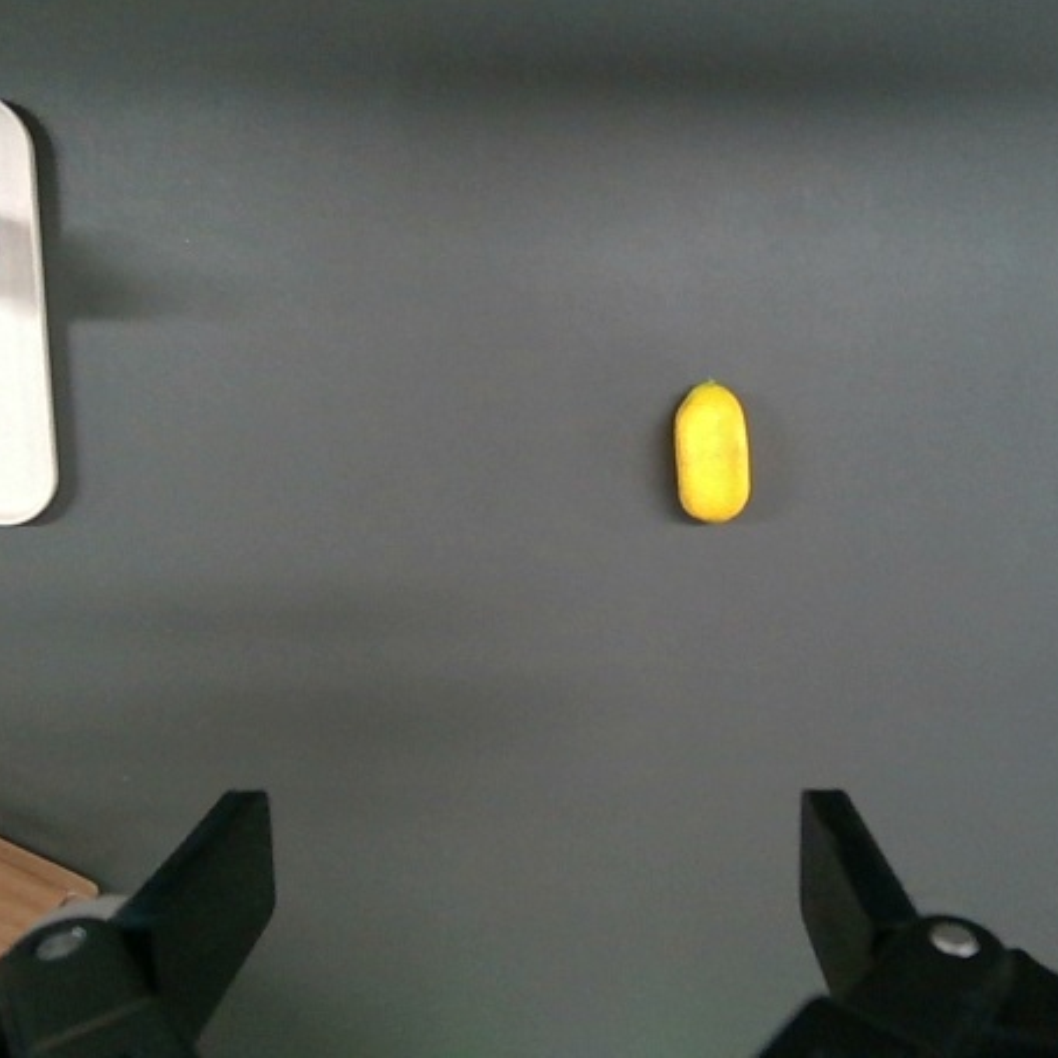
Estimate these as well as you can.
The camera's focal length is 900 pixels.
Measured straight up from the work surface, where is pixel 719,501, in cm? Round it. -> Its height is 5 cm.
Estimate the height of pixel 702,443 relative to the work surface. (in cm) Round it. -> Its height is 5 cm.
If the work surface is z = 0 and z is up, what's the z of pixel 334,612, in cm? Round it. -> Its height is 0 cm.
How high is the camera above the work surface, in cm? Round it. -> The camera is at 58 cm.
